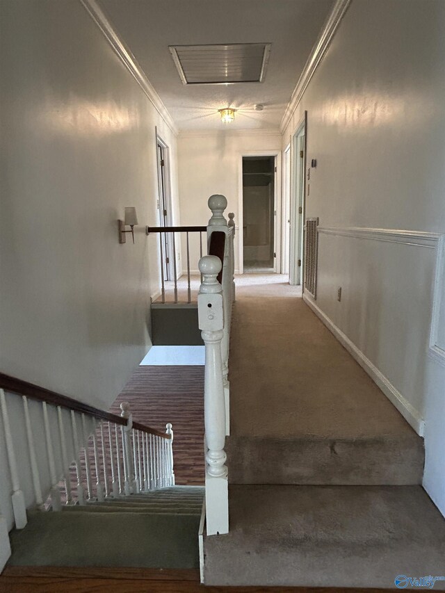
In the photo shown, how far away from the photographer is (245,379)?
7.66 ft

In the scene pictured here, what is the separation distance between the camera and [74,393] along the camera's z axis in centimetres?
256

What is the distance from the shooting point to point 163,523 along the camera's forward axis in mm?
1651

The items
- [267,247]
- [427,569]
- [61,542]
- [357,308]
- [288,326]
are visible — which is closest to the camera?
[427,569]

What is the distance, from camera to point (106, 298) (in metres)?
3.18

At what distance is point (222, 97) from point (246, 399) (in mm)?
4318

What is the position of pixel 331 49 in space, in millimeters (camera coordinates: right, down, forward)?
(898, -2037, 3240)

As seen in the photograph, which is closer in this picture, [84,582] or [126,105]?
[84,582]

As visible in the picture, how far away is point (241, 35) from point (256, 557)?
374 cm

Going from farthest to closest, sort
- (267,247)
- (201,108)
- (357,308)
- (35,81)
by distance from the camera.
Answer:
(267,247) > (201,108) > (357,308) > (35,81)

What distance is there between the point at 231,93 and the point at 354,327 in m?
3.61

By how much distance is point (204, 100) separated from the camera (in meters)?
5.21

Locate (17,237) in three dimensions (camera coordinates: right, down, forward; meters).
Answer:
(-1.00, -0.29, 1.91)

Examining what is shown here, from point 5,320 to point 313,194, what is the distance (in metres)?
3.22

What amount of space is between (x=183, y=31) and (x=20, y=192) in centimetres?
229

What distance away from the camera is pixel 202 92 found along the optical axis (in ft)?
16.0

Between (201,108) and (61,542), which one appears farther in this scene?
(201,108)

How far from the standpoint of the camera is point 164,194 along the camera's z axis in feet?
20.2

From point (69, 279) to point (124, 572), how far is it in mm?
1656

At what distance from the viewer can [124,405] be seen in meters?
3.11

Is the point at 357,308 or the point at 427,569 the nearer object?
the point at 427,569

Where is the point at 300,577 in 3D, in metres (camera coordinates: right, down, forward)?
(0.28, 1.00, 1.39)

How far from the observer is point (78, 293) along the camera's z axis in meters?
2.63
